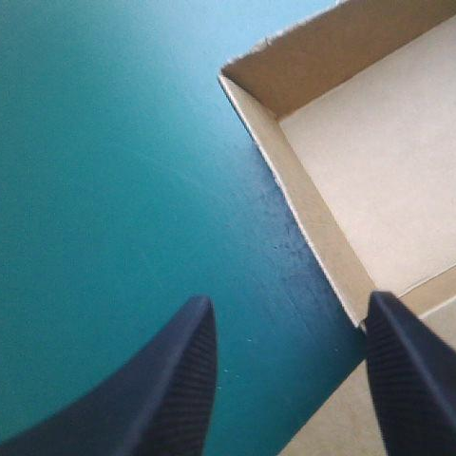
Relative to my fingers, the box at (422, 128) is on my right.
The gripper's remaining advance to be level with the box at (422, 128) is 27.7cm.
